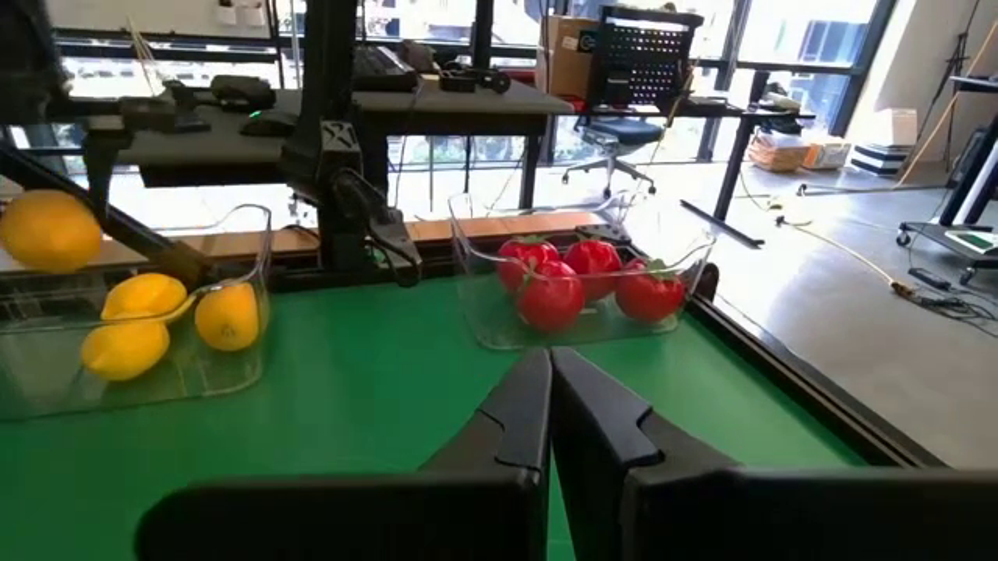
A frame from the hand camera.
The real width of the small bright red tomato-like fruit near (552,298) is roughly 63 millimeters.
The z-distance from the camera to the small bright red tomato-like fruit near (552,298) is 489 millimeters.
